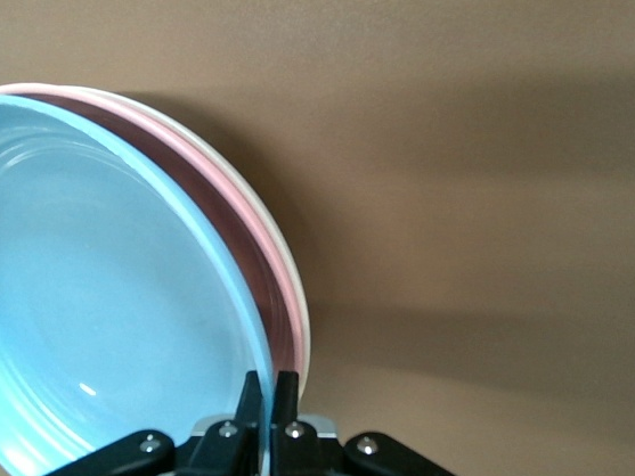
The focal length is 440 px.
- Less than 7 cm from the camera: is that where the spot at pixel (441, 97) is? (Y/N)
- N
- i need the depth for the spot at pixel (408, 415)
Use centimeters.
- 20.8 cm
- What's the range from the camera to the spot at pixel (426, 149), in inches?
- 6.3 in
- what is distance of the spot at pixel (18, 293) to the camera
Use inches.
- 8.2 in
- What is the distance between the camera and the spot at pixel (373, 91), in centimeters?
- 15.8 cm
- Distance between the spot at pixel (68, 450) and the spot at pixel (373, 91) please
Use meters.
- 0.229 m
